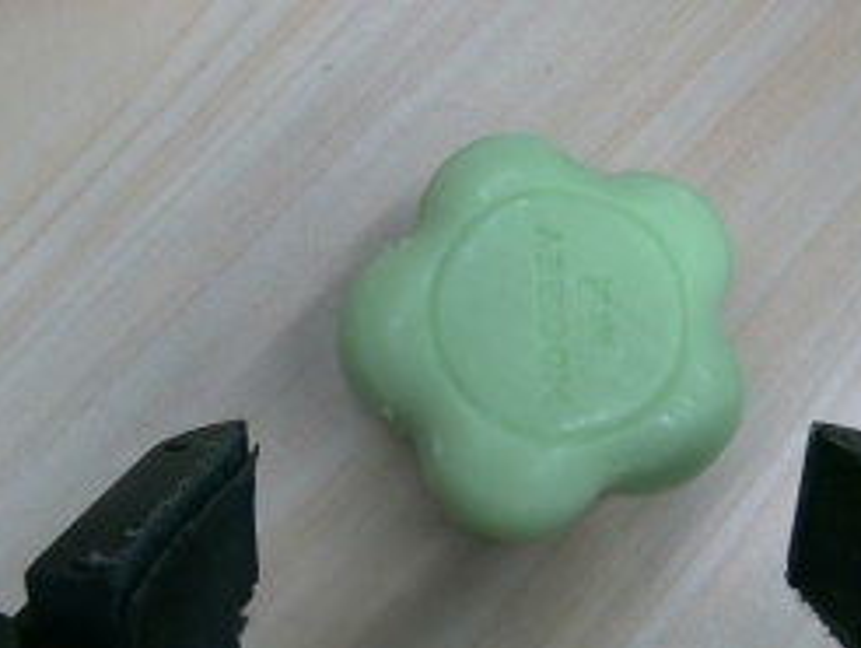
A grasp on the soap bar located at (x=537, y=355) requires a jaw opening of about 0.059 m.
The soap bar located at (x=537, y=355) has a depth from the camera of 0.111 m.
